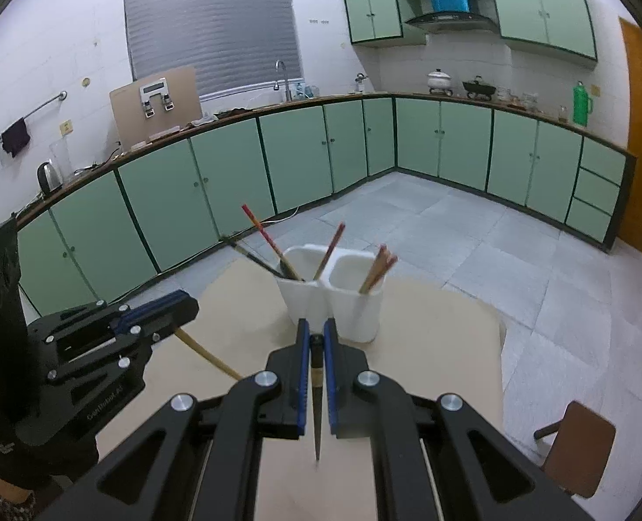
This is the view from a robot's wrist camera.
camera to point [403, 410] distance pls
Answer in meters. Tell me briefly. Along the camera's viewing axis, point [403, 410] is 0.062 m out.
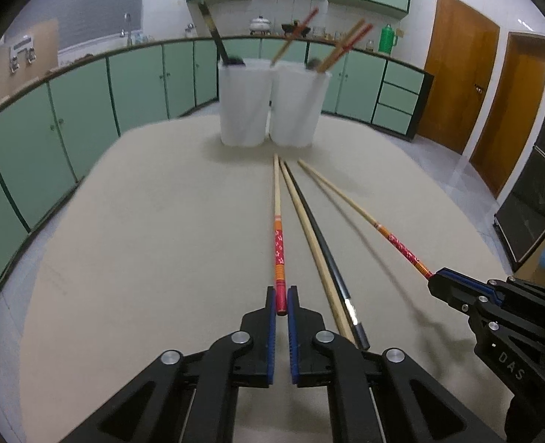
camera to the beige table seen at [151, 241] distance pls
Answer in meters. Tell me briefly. Along the camera's viewing axis, the beige table seen at [151, 241] is 0.187 m out.
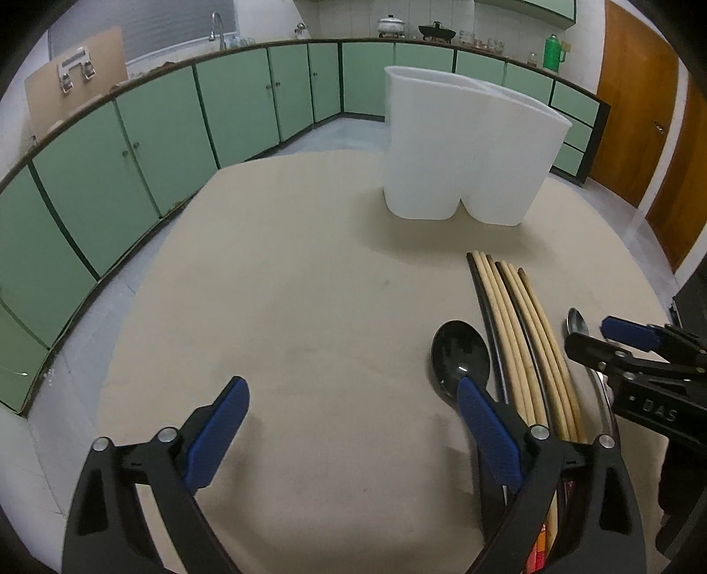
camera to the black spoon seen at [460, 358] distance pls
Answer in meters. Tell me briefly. Along the camera's viewing axis, the black spoon seen at [460, 358] is 0.135 m out.
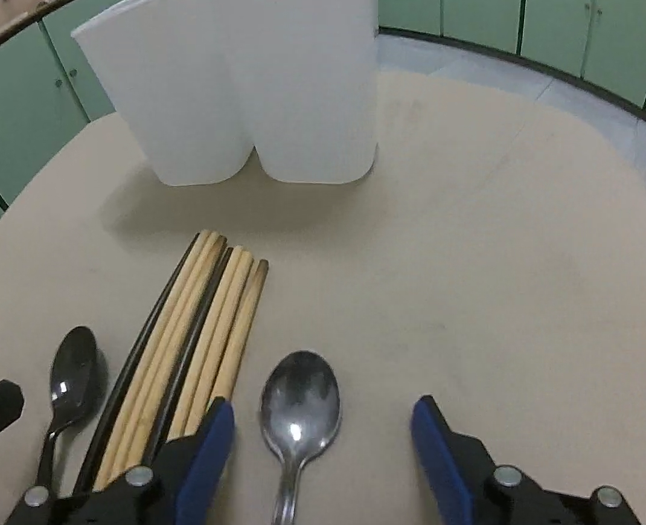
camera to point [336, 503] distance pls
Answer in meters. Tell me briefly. Along the camera's viewing axis, point [336, 503] is 0.098 m out.
